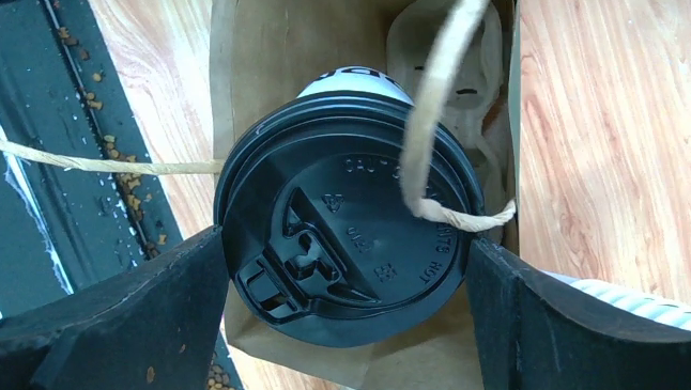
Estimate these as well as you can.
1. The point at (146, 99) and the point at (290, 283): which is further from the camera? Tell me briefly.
Farther: the point at (146, 99)
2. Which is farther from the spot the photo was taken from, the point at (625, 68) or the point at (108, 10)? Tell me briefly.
Farther: the point at (625, 68)
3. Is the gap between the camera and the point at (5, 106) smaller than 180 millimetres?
No
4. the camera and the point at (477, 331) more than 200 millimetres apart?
No
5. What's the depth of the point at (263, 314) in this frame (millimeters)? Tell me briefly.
Roughly 151 millimetres from the viewpoint.
